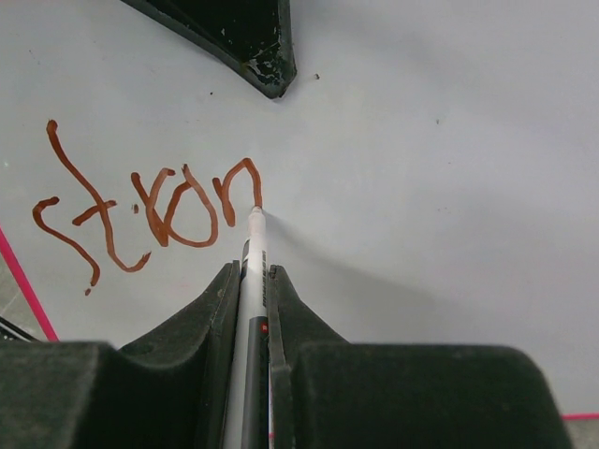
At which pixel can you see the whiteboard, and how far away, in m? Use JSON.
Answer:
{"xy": [446, 187], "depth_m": 0.194}

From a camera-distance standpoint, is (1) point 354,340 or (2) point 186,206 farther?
(1) point 354,340

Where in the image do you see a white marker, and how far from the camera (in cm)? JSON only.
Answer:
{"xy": [253, 253], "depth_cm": 14.5}

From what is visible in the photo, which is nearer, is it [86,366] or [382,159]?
[86,366]

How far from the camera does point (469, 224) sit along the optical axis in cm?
20.6

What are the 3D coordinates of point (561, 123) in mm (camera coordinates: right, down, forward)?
(115, -45, 186)

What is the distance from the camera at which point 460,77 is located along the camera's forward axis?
0.168 meters

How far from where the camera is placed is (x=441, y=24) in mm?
151

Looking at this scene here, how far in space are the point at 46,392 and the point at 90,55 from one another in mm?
145

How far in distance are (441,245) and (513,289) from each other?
56mm

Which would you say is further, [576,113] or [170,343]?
[576,113]

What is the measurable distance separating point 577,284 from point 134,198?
0.238 meters

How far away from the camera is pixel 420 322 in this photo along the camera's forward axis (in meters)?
0.236

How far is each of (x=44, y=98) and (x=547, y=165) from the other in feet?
0.716

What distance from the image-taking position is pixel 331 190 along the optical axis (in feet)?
0.604

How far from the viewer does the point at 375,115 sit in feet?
0.555

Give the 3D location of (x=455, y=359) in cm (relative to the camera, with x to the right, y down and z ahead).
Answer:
(1.3, 1.1, 3.5)

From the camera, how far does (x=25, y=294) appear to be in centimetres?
19.8

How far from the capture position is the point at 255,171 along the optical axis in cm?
17.5
